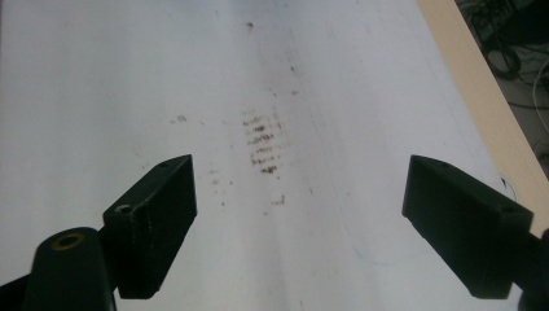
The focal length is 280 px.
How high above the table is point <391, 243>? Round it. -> 0.00 m.
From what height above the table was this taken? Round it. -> 0.27 m.
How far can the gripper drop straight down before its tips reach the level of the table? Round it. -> 0.17 m.
